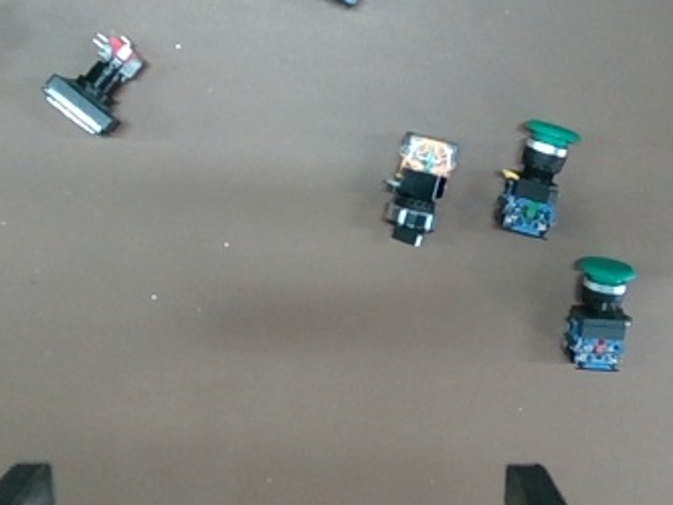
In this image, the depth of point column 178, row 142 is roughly 546 mm.
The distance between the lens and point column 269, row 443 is 604 mm.
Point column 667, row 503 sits 625 mm from the camera.
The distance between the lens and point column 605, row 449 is 612 mm.
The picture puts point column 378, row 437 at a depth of 605 mm.
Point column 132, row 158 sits 548 mm from the camera.
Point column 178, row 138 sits 545 mm from the camera.
